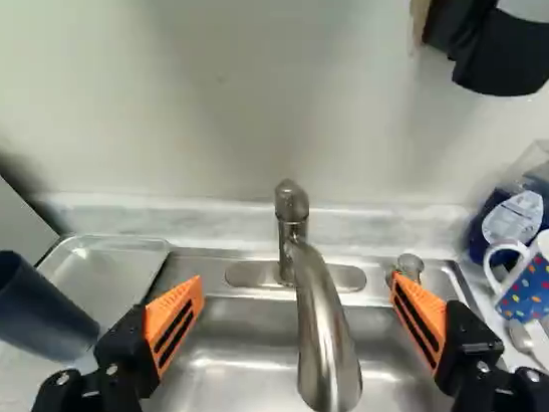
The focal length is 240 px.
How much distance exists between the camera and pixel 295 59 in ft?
1.03

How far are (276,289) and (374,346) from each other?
0.24m

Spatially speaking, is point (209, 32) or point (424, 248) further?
point (424, 248)

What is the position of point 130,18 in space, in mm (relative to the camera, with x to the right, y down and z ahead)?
(-169, -220, 313)

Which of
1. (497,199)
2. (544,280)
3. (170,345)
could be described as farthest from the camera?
(497,199)

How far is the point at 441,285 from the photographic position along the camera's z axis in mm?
395

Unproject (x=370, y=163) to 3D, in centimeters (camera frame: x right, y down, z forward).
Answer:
(15.8, -6.9, 38.8)

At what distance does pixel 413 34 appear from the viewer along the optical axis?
27.7cm

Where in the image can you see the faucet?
(322,348)

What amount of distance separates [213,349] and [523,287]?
56.7 centimetres

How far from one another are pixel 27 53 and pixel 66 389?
17.88 inches

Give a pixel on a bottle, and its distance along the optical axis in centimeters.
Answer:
[517, 218], 31.5 centimeters

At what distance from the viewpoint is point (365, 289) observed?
15.86 inches

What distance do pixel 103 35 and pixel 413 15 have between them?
369 mm

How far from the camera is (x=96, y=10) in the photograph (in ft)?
1.02

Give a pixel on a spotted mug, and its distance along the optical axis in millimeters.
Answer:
(547,276), 261 millimeters

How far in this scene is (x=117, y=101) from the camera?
0.38 m

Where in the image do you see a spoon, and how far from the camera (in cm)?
[523,338], 30.0 cm

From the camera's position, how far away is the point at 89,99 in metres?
0.39

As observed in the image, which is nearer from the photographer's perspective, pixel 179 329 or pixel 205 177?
pixel 179 329

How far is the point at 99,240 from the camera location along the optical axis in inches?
21.04
